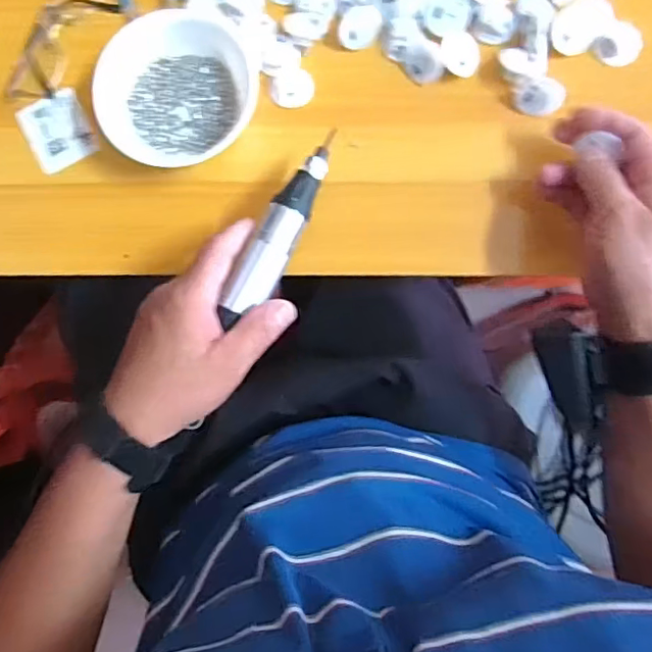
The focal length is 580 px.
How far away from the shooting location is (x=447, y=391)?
1.716 ft

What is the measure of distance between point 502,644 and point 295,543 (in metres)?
0.129

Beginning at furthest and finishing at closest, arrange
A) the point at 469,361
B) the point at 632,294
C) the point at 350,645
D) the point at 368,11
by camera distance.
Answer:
the point at 469,361 > the point at 368,11 > the point at 632,294 > the point at 350,645

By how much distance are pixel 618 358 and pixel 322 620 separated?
0.263 metres

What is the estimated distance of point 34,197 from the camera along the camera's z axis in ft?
1.476

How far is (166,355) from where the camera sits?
1.113ft

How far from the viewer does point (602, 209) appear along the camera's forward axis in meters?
0.389

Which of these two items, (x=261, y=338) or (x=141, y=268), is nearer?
(x=261, y=338)

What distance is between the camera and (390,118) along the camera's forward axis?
45.9 cm

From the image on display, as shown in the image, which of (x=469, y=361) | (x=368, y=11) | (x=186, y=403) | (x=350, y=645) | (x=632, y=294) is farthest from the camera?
(x=469, y=361)

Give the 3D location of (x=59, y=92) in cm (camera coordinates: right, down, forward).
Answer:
(-21.8, -19.1, 45.2)

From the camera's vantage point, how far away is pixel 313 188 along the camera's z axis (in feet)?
1.319

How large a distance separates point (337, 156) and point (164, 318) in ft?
0.685

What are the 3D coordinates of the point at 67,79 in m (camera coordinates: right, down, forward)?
(-0.212, -0.203, 0.453)

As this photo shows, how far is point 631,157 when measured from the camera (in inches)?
15.77

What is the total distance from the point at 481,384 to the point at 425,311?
0.279 ft

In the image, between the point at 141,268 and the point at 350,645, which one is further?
the point at 141,268

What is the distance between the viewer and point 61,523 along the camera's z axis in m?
0.338

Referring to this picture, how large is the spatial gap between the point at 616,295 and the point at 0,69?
50.2cm

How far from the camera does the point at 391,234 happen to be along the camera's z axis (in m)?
0.466

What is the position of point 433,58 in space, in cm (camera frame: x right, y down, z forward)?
(8.3, -20.7, 44.3)

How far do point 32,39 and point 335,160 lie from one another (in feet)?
0.883

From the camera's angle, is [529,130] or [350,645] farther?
[529,130]
